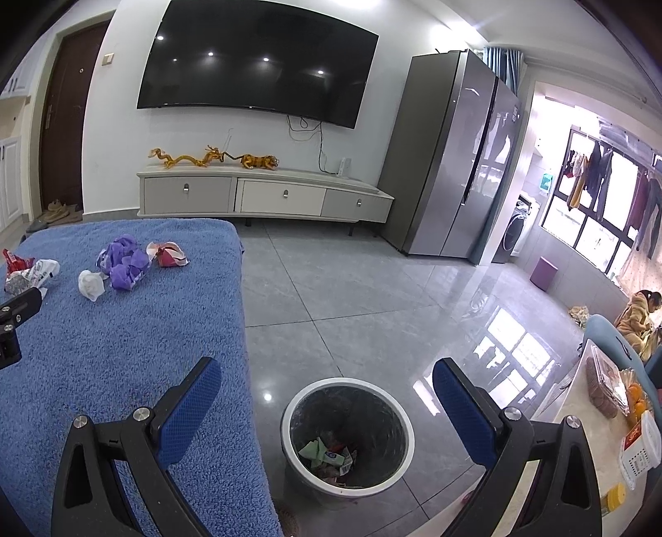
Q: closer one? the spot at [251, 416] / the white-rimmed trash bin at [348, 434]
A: It looks like the spot at [251, 416] is nearer.
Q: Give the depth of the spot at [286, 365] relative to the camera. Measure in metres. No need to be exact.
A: About 0.81 metres from the camera.
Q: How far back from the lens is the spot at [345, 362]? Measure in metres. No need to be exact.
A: About 0.88 metres from the camera.
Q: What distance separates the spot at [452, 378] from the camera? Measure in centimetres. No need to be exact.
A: Somewhere near 9 centimetres.
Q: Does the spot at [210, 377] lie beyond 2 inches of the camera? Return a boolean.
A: True
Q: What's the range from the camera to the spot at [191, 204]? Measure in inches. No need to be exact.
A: It's about 52 inches away.
